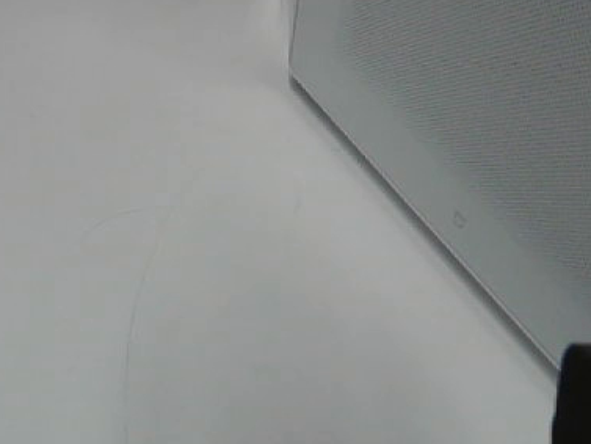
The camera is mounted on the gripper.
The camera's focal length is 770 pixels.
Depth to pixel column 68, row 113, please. The camera is 50.9 centimetres from pixel column 68, row 113.
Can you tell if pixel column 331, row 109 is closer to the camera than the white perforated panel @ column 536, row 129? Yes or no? No
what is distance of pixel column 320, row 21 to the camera 48.7 centimetres, roughly.
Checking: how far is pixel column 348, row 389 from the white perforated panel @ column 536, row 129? 15.7 centimetres
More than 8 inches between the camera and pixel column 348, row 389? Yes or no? Yes
